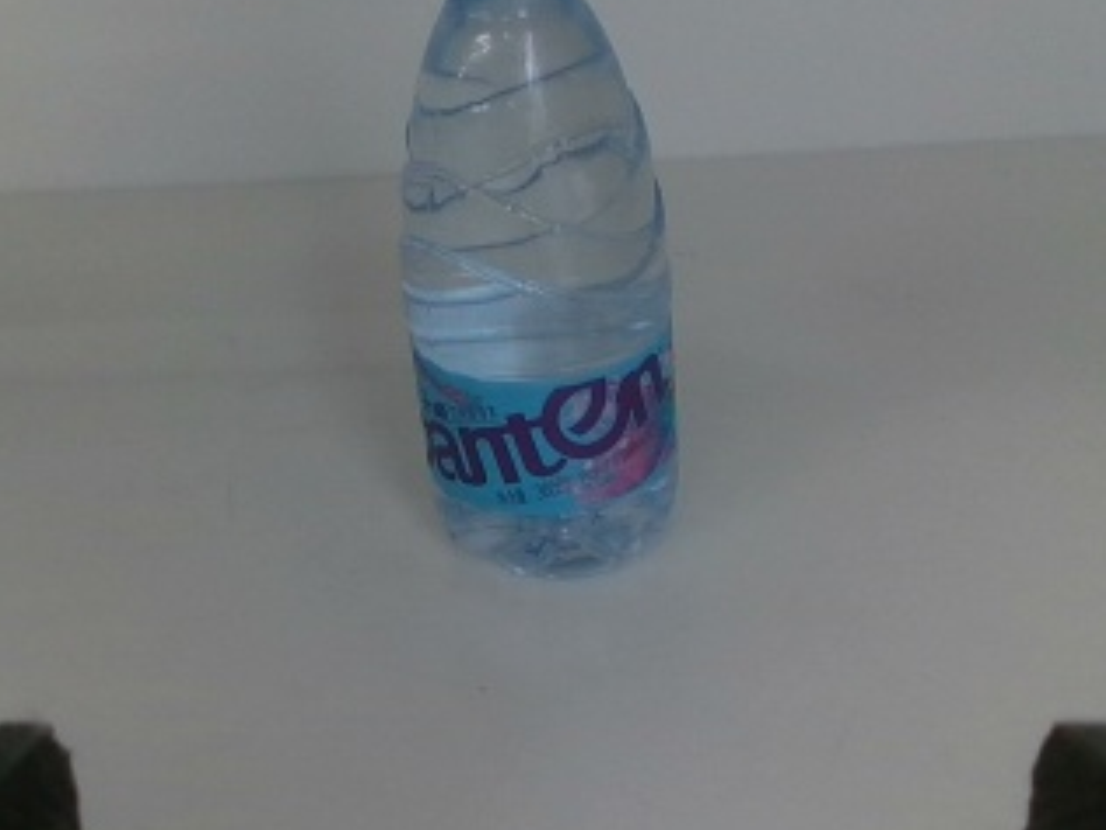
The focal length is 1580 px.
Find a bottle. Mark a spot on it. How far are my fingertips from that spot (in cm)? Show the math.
Where the fingertips would meet: pixel (558, 829), depth ≈ 11.9 cm
Bottle: pixel (533, 267), depth ≈ 35.7 cm
Forward = object depth - fingertip depth = 35.7 - 11.9 = 23.8 cm
Right of the fingertips ≈ 0.8 cm
Down from the fingertips ≈ -6.3 cm
Straight-line distance = √(forward² + right² + down²) = √(23.8² + 0.8² + (-6.3)²) = 24.6 cm
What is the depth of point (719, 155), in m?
0.634
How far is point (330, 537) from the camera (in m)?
0.438
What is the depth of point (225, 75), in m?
0.642
